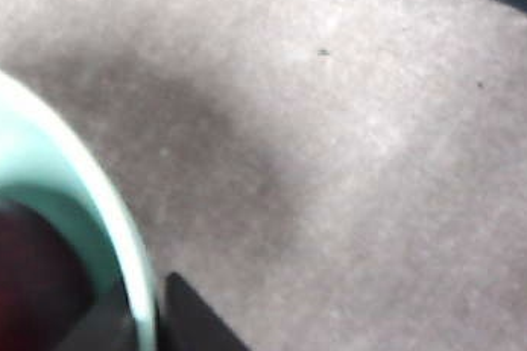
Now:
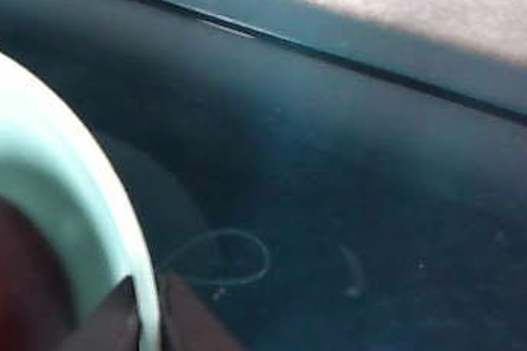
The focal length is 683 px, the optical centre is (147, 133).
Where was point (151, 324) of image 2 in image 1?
moved
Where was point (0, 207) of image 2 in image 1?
moved
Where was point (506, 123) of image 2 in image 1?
out of view
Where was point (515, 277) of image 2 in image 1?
out of view
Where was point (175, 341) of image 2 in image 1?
on the gripper
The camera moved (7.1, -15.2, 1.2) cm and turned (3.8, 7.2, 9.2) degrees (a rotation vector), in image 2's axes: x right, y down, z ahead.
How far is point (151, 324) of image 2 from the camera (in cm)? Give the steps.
Same point in image 1: it moved, so can't triangulate
Estimated depth ≈ 10.2 cm
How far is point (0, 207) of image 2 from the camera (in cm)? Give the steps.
Same point in image 1: it moved, so can't triangulate
Estimated depth ≈ 13.6 cm
